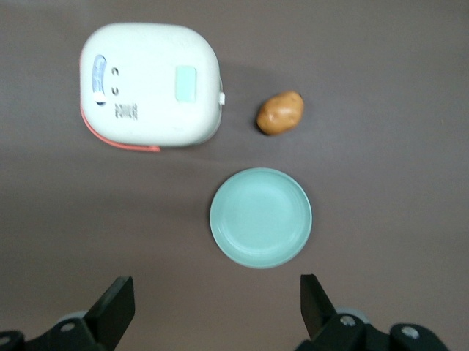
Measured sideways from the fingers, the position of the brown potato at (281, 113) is 8.4 centimeters to the right.
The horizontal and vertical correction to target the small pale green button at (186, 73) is 5.8 centimeters to the left and 15.8 centimeters up.
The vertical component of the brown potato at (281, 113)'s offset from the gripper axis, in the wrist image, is 11.8 centimeters up.
